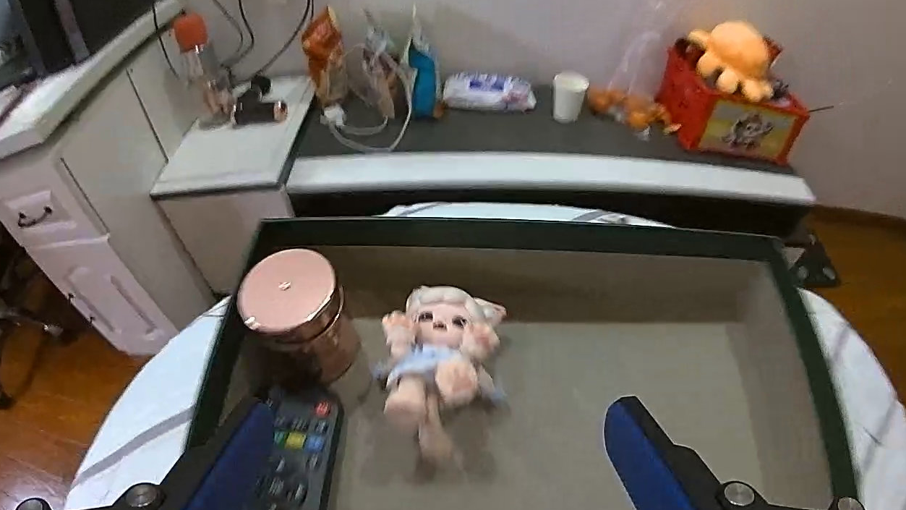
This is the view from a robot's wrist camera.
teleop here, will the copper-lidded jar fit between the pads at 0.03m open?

no

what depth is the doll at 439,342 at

0.176m

